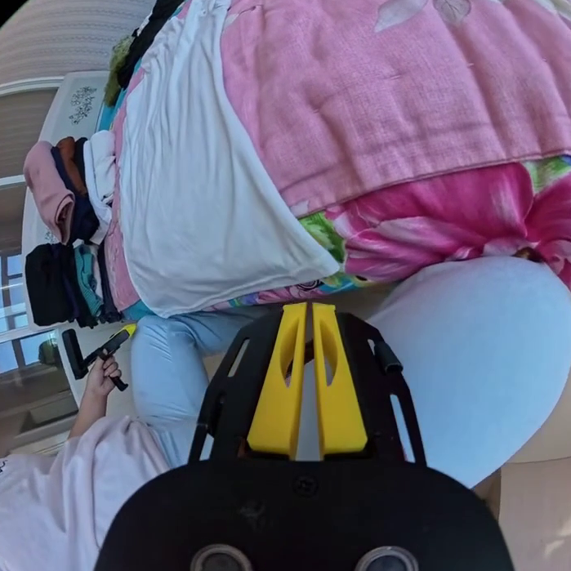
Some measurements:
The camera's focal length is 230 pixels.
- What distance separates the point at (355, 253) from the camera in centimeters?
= 15.6
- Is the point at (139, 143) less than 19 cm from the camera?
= No.
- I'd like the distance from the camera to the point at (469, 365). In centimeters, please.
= 8.9
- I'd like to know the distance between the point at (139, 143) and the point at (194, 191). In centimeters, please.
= 31.2
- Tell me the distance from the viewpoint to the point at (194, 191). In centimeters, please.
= 20.4
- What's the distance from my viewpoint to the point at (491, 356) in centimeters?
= 8.4
